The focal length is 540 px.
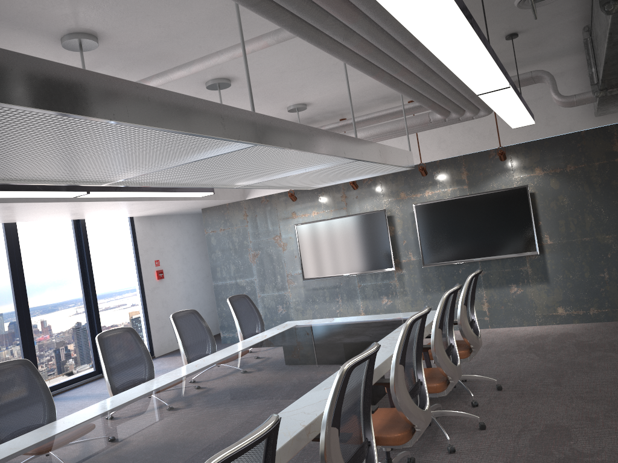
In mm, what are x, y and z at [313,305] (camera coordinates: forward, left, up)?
(9008, -76, -1244)

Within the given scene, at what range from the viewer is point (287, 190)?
9099 mm

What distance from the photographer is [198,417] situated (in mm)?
3174

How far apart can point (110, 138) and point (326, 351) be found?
262 cm

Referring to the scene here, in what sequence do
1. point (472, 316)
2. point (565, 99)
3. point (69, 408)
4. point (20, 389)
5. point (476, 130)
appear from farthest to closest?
point (476, 130) > point (69, 408) > point (565, 99) > point (472, 316) > point (20, 389)

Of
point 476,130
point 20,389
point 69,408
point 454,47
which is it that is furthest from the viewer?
point 476,130

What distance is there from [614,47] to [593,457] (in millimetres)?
2762

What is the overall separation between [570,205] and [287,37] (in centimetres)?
507

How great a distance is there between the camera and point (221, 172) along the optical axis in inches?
165

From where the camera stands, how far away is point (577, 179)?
23.3ft

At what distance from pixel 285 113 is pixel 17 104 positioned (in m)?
5.33

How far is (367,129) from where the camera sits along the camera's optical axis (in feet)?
21.3

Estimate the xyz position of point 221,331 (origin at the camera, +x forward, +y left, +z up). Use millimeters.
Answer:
(9917, 1616, -1862)

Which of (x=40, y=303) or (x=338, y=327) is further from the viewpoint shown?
(x=40, y=303)

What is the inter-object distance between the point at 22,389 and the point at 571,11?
5.46m

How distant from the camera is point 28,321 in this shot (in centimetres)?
765

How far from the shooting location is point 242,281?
379 inches

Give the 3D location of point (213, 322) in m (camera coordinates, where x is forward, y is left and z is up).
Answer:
(11.14, 1.99, -1.89)

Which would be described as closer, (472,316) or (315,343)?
(315,343)

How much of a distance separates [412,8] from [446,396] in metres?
4.10

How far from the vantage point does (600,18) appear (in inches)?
149

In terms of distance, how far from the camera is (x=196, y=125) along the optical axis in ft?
8.73

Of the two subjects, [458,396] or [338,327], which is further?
[338,327]
